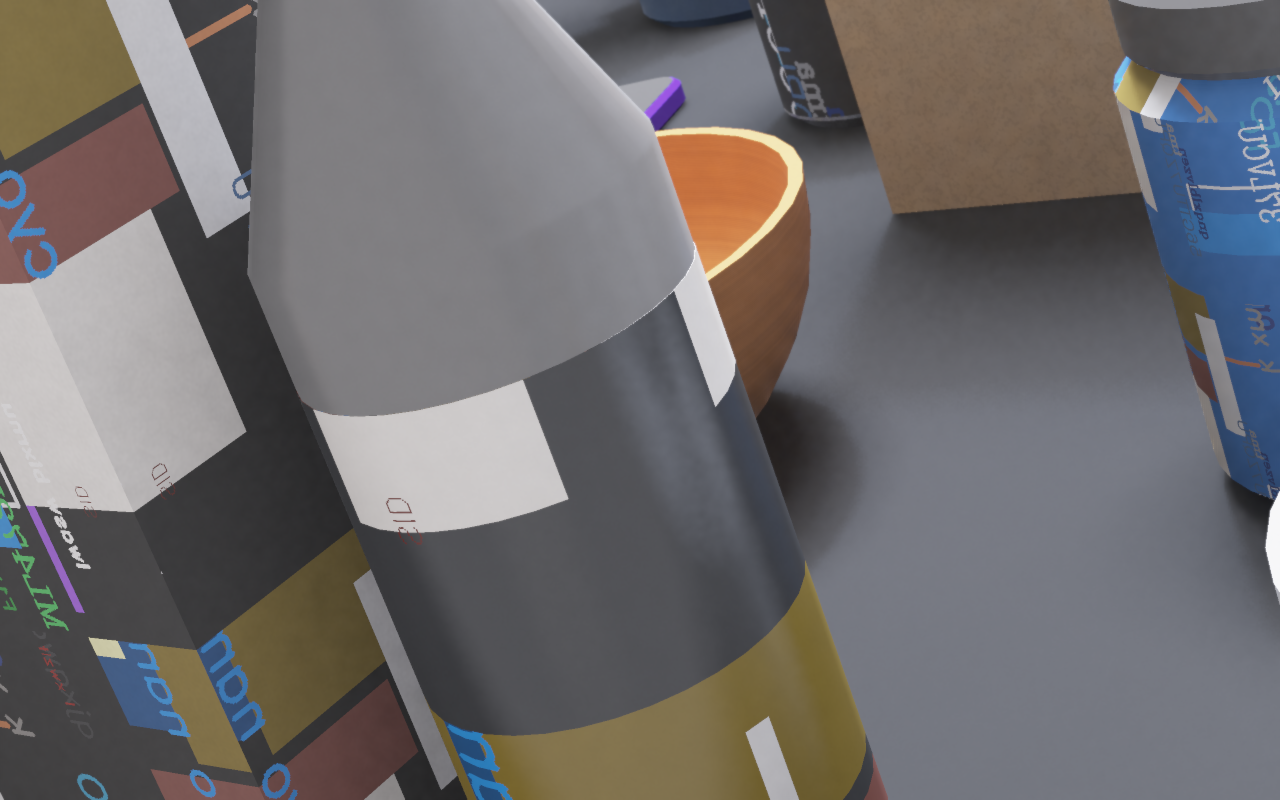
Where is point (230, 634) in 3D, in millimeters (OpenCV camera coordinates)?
(-57, 33, 365)

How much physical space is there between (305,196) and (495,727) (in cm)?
7.6

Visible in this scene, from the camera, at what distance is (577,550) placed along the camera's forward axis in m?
0.334

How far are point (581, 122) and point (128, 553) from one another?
0.089 m

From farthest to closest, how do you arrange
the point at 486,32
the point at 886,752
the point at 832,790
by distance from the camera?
the point at 886,752 → the point at 832,790 → the point at 486,32

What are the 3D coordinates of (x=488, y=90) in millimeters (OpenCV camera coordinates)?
(-19, -38, 322)

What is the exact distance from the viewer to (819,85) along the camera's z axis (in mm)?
717

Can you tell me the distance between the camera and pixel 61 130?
0.343m

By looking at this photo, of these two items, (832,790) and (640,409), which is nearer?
(640,409)

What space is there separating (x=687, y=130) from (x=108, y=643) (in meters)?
0.241

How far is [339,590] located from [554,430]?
6.6 cm

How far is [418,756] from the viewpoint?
1.283 feet

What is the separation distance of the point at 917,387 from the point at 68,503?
0.232 metres

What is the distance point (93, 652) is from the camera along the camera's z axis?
37.8cm

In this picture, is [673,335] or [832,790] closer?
[673,335]

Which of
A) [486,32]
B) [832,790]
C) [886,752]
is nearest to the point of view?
[486,32]

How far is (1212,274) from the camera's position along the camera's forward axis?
42.7 centimetres

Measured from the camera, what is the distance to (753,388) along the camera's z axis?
0.511m

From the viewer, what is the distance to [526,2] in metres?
0.333

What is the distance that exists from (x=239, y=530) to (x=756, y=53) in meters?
0.484

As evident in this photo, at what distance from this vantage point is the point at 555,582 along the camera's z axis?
13.19 inches

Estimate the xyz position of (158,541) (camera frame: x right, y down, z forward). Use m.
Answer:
(-0.065, 0.019, 0.355)
